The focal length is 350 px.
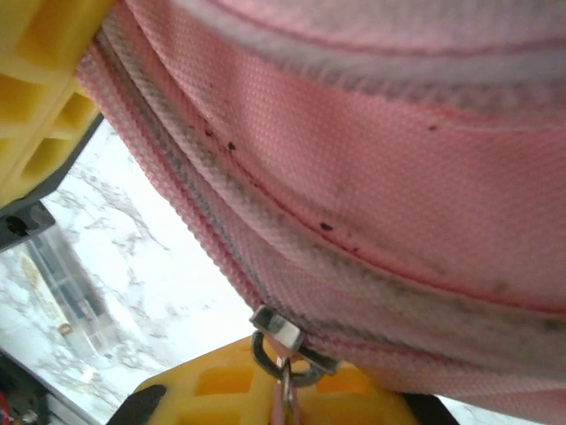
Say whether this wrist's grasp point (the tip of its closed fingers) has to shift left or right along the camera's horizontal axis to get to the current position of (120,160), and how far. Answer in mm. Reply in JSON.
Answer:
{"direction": "left", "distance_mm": 98}

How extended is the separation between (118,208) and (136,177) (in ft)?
0.100

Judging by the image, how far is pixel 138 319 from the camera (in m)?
0.244

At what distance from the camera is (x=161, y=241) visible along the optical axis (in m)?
0.211

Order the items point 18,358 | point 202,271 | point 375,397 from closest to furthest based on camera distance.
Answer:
point 375,397 < point 202,271 < point 18,358

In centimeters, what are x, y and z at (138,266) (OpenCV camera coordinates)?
(-9.5, 3.4, 22.8)

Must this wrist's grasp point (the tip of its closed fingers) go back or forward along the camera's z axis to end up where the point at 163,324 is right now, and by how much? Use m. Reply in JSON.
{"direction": "forward", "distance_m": 0.139}

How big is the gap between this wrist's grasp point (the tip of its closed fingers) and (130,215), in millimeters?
162

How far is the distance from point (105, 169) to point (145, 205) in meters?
0.038

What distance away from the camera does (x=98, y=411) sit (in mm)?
311

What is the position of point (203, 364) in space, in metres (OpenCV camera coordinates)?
(-0.016, 0.031, 0.072)

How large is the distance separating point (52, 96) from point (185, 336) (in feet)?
0.647

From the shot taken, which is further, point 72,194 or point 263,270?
point 72,194

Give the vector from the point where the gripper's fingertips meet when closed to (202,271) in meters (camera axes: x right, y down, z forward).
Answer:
(-0.047, -0.003, 0.108)

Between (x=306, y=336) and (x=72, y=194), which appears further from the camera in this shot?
(x=72, y=194)

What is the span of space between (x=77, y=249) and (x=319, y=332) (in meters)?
0.248

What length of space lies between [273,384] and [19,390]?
43.8 cm

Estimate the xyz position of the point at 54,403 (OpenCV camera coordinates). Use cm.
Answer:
(-23.3, 19.2, 35.3)

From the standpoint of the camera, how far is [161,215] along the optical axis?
205mm

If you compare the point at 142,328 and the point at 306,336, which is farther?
the point at 142,328

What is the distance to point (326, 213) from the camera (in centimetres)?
6.8

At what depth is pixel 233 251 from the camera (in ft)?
0.230

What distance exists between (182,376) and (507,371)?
0.059 metres

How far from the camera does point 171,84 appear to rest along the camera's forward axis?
6.9cm

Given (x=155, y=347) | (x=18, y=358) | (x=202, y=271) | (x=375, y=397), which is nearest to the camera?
(x=375, y=397)

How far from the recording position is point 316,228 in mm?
68

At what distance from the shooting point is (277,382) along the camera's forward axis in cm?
6.5
